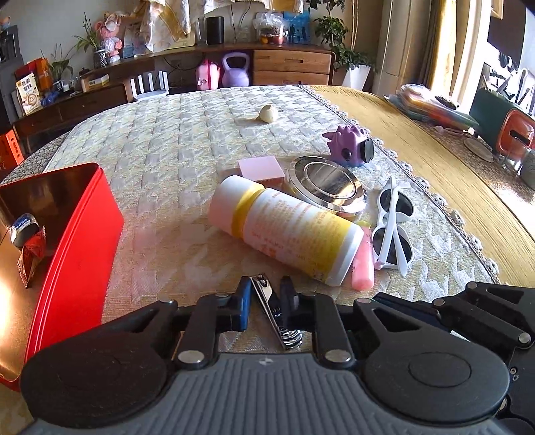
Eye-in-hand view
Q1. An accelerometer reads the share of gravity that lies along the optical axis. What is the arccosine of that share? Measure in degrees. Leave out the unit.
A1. 45

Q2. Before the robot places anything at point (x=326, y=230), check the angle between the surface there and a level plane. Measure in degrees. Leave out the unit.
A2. 11

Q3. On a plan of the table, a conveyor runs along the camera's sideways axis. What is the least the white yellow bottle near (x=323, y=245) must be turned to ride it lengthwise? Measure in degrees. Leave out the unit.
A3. 33

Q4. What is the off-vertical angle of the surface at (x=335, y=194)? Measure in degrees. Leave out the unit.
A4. 79

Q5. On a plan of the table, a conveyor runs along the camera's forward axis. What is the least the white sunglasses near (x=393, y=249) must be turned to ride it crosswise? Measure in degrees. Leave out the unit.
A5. 65

